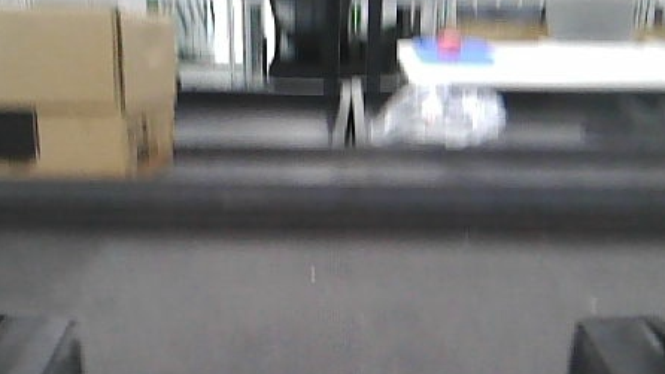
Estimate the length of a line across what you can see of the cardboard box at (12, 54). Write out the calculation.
Physical size ≈ 12.6 cm
Edge pixels: (12, 108), (13, 11)
Apparent size = √((13 - 12)² + (108 - 11)²) = 97 px
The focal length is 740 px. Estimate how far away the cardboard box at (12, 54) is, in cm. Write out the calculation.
Depth = focal length × physical size / apparent size = 740 × 12.6 / 97 = 96.1 cm
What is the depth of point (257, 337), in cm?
74.5
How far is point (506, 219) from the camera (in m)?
0.996
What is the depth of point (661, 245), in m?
0.946
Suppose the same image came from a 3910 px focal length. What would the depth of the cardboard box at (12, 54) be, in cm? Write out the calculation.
Depth = focal length × physical size / apparent size = 3910 × 12.6 / 97 = 507.9 cm
